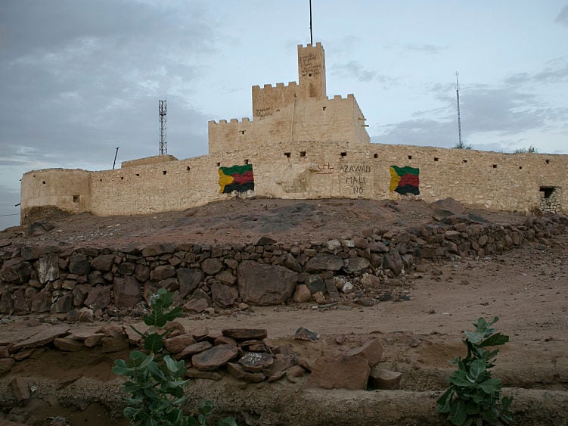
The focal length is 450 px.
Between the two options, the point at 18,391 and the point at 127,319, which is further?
the point at 127,319

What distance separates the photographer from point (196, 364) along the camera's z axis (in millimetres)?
4884

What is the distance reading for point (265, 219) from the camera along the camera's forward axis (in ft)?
41.4

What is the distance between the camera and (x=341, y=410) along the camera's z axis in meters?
4.02

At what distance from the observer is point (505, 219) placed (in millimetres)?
14207

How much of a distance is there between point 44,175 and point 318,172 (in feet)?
45.0

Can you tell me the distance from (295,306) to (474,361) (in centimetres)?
542

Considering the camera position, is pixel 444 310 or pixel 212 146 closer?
pixel 444 310

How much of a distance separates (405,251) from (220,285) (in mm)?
4461

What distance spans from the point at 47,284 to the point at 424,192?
1208 centimetres

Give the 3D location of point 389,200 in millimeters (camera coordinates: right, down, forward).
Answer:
(3643, -441, 15411)

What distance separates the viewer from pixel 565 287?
27.4 ft

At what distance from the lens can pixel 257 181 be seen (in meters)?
16.4

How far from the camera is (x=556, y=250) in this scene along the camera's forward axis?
12362 mm

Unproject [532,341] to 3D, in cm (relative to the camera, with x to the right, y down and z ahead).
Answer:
(282, 146, 497)

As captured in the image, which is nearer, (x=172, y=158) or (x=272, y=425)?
(x=272, y=425)

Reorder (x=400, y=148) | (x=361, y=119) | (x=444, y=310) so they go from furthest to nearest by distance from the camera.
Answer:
(x=361, y=119), (x=400, y=148), (x=444, y=310)

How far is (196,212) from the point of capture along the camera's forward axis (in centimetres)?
1636

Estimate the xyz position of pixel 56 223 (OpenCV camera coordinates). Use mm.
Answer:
(-9877, 471, 20318)

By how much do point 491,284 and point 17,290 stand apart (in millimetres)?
9956

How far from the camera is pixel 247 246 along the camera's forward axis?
949 cm

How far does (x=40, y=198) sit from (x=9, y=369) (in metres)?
18.2

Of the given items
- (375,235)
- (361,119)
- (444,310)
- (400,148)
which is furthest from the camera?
(361,119)
